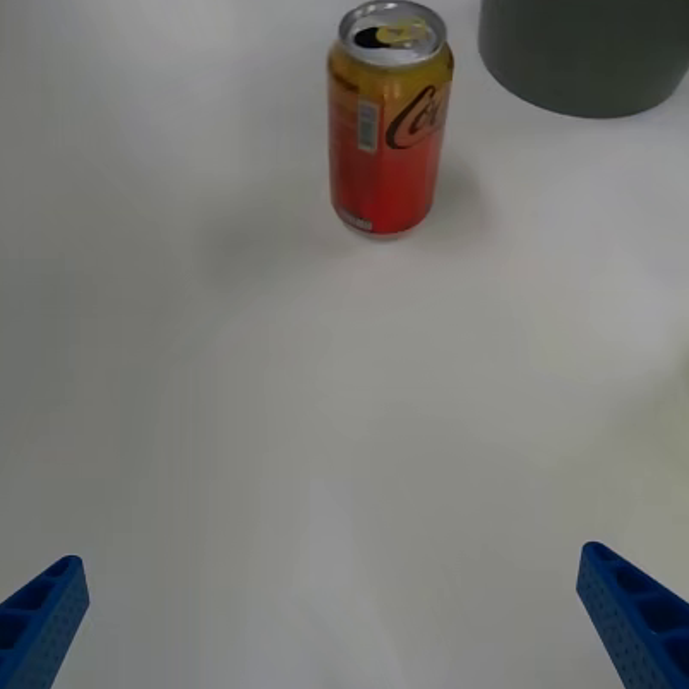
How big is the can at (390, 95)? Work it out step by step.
Real span ≈ 12.8 cm
Edge pixels: (390, 0), (390, 235)
Apparent span = 235 − 0 = 235 px
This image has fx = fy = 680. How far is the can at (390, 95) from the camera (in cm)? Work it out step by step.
Depth = focal length × real span / apparent span = 680 × 12.8 / 235 = 37.0 cm
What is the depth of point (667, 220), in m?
0.43
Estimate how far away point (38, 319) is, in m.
0.38
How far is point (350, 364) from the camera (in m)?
0.38
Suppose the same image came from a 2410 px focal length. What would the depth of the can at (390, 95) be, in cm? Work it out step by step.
Depth = focal length × real span / apparent span = 2410 × 12.8 / 235 = 131.3 cm
